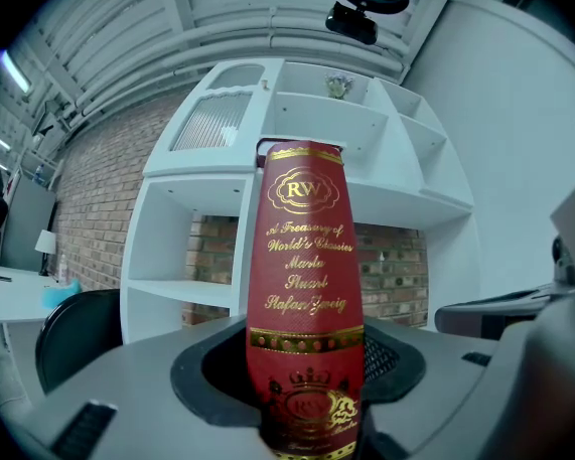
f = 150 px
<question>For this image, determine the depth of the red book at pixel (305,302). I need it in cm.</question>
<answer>6.8 cm from the camera.</answer>
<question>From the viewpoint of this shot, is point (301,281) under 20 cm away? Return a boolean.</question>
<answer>True</answer>
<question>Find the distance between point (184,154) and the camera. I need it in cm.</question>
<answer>Point (184,154) sits about 30.7 cm away.</answer>
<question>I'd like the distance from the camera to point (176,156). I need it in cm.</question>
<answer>It's 30.7 cm away.</answer>
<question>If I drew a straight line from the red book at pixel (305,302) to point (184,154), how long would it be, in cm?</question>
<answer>Straight line: 40.8 cm.</answer>
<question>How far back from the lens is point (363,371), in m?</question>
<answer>The camera is 0.062 m from point (363,371).</answer>
